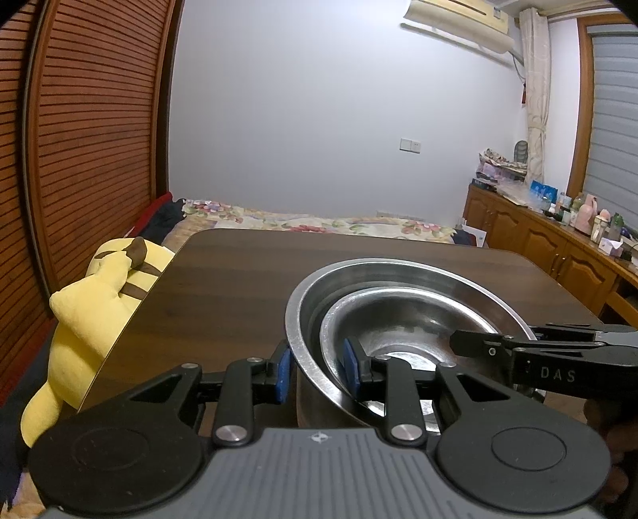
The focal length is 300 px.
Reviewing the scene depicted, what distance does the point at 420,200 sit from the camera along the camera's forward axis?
2240mm

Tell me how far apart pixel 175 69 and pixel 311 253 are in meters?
2.18

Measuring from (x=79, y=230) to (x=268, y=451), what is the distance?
0.92m

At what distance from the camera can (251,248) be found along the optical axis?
17.23 inches

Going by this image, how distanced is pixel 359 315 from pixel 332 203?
2087 mm

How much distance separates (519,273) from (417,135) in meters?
1.88

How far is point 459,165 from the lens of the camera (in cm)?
210.2

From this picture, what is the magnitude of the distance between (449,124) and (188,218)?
199.0 cm

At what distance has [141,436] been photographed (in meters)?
0.05

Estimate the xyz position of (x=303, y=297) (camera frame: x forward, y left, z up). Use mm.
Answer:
(179, 12, -12)

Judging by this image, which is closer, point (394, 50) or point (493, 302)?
point (493, 302)

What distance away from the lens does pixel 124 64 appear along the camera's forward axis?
2.021 ft

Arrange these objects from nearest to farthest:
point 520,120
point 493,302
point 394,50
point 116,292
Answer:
point 493,302
point 116,292
point 394,50
point 520,120

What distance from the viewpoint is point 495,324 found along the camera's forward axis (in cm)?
20.7

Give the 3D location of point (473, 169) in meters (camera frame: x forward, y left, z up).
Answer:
(2.118, -1.251, 0.890)

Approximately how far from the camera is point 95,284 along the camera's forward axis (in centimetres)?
36.8

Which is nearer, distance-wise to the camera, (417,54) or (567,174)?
(567,174)

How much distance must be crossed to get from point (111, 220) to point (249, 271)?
0.78 metres

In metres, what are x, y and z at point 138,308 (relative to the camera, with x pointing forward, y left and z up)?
(0.274, 0.198, -0.034)

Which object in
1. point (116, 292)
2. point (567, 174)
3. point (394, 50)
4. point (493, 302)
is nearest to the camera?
point (493, 302)

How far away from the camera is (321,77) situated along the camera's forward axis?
5.752ft

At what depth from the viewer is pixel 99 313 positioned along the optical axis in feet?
1.11

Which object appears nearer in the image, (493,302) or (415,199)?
(493,302)
